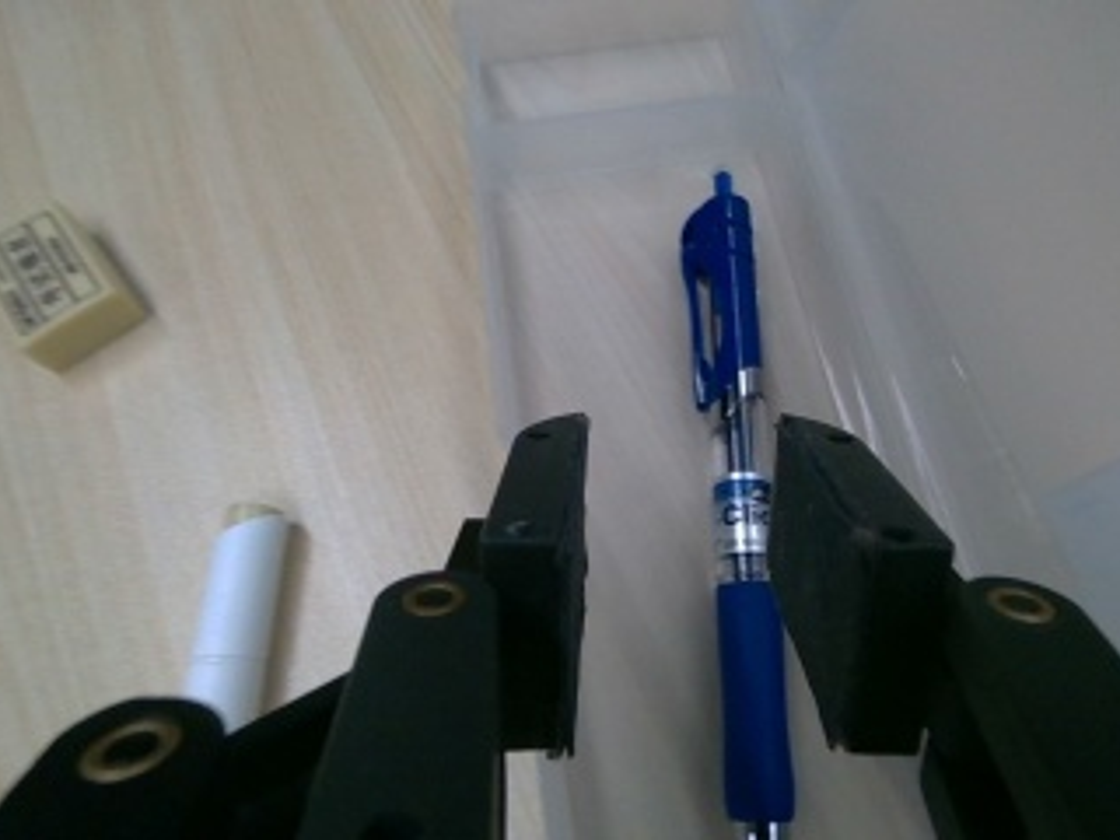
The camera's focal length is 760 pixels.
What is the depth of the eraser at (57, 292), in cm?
17.0
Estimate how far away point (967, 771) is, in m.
0.064
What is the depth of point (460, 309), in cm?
17.2
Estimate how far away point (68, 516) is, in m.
0.154
